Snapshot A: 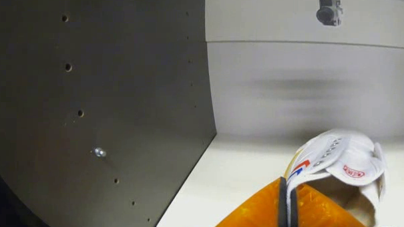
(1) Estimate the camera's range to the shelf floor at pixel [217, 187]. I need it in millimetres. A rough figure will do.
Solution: 242 mm
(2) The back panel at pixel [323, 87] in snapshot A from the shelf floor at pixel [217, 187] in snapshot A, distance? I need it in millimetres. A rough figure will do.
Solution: 200 mm
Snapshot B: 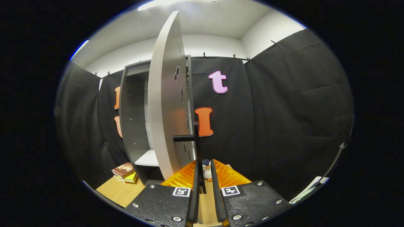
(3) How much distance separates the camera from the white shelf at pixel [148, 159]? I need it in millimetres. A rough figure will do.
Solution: 493 mm
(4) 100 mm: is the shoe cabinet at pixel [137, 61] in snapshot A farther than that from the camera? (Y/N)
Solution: Y
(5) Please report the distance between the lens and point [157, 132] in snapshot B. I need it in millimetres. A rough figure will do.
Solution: 102 mm
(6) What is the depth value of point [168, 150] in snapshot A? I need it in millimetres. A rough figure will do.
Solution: 227 mm
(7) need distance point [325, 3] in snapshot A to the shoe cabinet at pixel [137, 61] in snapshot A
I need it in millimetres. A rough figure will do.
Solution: 227 mm
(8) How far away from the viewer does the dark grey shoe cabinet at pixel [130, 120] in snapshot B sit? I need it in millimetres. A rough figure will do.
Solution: 474 mm
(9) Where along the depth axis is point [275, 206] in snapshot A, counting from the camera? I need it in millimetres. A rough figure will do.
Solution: 109 mm
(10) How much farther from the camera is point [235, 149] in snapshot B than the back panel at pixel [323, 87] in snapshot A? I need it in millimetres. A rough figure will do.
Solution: 730 mm
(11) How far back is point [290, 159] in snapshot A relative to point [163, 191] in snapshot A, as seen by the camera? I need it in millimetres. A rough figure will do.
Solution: 51 mm
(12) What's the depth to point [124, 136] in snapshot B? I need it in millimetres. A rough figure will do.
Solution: 386 mm
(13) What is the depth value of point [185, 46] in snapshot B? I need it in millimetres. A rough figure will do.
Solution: 1221 mm
